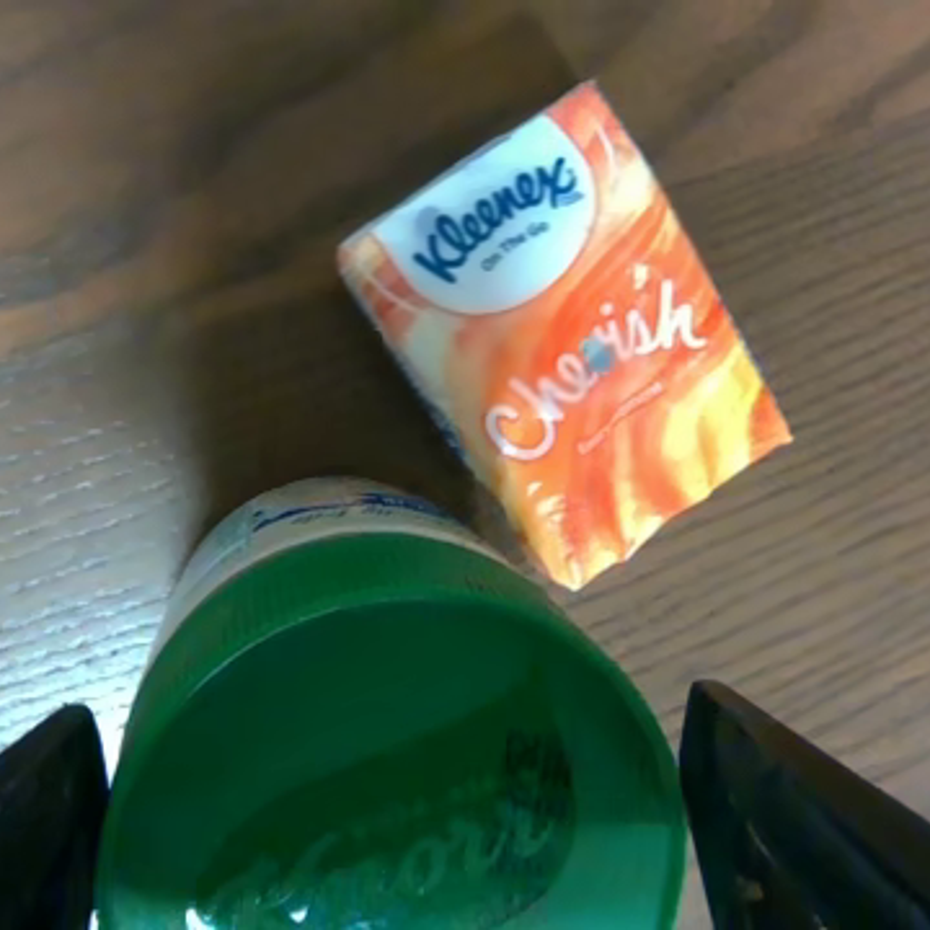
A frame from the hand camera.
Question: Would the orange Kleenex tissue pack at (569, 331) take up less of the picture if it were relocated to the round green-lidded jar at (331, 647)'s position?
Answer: no

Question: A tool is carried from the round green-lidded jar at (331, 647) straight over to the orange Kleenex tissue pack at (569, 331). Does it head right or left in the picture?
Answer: right

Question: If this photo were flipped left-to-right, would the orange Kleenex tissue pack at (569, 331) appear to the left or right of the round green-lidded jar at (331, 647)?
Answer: left

